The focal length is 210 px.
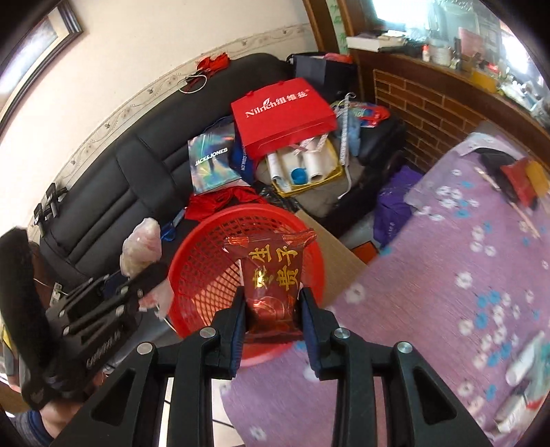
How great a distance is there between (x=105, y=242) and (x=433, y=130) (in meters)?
1.652

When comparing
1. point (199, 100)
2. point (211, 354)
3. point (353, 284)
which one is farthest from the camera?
point (199, 100)

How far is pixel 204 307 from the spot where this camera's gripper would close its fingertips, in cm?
20.8

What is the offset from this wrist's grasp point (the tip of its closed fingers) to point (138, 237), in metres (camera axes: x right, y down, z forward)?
(-0.102, -0.037, 0.009)

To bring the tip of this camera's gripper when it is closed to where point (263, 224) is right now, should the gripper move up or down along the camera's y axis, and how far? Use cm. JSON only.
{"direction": "up", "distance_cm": 5.5}

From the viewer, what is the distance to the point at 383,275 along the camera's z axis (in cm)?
22.2

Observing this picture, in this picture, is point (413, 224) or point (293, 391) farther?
point (413, 224)

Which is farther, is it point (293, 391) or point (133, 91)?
point (133, 91)

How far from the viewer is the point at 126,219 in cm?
86.1

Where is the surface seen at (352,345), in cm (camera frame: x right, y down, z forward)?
(3.0, 4.0, 6.7)

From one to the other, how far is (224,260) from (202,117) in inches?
31.72

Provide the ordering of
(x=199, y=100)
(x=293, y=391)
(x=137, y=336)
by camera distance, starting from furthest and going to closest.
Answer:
(x=199, y=100), (x=137, y=336), (x=293, y=391)

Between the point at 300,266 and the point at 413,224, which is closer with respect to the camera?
the point at 300,266

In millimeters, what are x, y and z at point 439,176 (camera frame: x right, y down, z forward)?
(389, -142, 360)

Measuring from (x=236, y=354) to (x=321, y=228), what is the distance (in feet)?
1.317

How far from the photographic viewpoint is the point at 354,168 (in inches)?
27.15

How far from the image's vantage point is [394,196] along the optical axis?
814mm

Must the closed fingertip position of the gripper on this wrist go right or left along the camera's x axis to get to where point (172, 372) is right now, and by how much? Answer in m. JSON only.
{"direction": "left", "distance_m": 0.039}

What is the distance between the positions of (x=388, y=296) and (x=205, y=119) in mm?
985

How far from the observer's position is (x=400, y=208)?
77.8 cm

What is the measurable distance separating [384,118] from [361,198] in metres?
0.383

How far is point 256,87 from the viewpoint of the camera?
84.6 cm

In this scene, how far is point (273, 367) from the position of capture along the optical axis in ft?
0.667

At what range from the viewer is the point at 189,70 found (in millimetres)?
811

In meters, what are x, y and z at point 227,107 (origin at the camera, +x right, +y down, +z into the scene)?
(-0.209, -0.615, 0.844)

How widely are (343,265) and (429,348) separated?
24.4 cm

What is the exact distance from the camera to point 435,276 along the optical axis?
197 millimetres
